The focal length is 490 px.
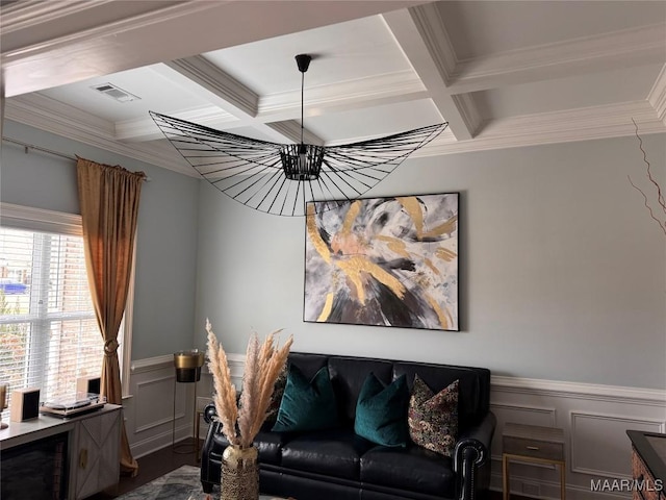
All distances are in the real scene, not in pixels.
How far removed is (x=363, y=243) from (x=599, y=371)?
2.02 metres

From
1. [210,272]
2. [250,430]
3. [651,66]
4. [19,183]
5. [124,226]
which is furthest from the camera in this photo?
[210,272]

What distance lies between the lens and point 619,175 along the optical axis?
3553 mm

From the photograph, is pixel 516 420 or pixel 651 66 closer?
pixel 651 66

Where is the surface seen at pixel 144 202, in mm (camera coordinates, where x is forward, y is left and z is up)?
(4363, 1667, 418)

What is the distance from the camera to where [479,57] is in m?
2.70

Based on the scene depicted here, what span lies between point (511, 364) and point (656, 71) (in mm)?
2172

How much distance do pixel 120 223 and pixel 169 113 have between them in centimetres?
101

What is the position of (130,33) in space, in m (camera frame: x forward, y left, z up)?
(1.50, 0.61, 0.65)

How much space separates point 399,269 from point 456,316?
23.4 inches

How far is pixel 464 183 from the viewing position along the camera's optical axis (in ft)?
13.1

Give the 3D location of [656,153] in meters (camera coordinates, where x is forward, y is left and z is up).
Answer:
(3.48, -2.27, 0.68)

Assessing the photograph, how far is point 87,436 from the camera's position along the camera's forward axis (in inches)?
130

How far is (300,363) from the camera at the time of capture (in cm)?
415

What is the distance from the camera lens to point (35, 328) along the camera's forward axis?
140 inches

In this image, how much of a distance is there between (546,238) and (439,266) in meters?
0.82

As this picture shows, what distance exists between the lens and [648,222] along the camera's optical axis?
11.4ft

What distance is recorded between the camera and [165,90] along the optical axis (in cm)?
323

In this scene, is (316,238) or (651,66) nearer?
(651,66)

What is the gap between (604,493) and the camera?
3475mm

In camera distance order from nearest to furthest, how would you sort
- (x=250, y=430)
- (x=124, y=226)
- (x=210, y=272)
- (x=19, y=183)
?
(x=250, y=430)
(x=19, y=183)
(x=124, y=226)
(x=210, y=272)

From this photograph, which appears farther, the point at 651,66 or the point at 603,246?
the point at 603,246

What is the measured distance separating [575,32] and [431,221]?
72.5 inches
